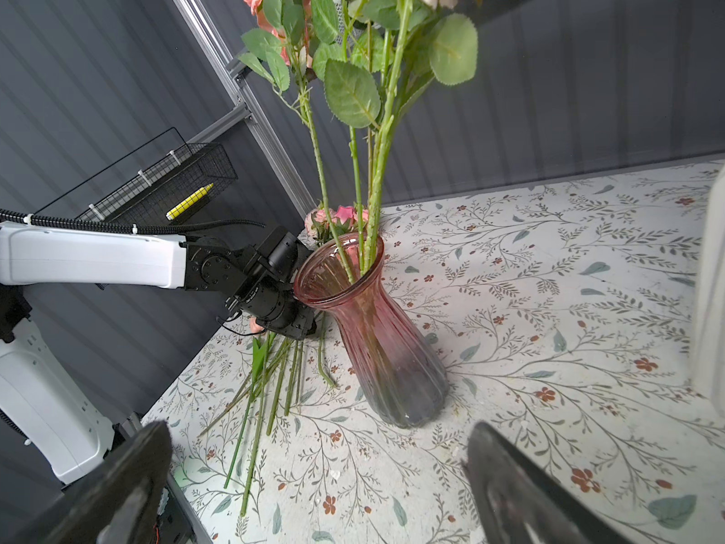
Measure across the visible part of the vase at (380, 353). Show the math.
True span ≈ 22.0 cm
Edge pixels: (327, 243), (415, 425)
Span in the image = √((415 - 327)² + (425 - 243)²) = 202 px
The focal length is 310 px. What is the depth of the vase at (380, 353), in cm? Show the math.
Distance = focal length × true span / span in the image = 310 × 22.0 / 202 = 33.8 cm
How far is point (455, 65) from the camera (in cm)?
18.6
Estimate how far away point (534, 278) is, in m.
0.43
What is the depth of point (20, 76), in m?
0.59
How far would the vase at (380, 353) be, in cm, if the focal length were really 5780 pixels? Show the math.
Distance = focal length × true span / span in the image = 5780 × 22.0 / 202 = 629.5 cm
